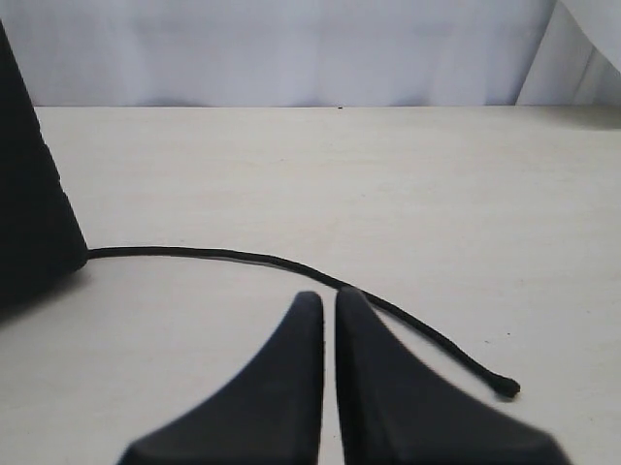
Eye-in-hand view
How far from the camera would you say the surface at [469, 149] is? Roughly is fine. The depth of the surface at [469, 149] is 60 centimeters.
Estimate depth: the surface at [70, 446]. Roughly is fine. The camera sees the surface at [70, 446] at a depth of 27 centimeters.
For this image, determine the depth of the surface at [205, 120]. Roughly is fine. The depth at the surface at [205, 120] is 63 centimeters.
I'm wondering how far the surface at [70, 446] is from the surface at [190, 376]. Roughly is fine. The distance of the surface at [190, 376] from the surface at [70, 446] is about 7 centimeters.
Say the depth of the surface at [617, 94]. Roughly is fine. In this image, the depth of the surface at [617, 94] is roughly 72 centimeters.
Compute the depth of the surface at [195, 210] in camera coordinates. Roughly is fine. In camera coordinates, the surface at [195, 210] has a depth of 46 centimeters.
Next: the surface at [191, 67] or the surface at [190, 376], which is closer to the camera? Measured from the camera, the closer of the surface at [191, 67] and the surface at [190, 376] is the surface at [190, 376].
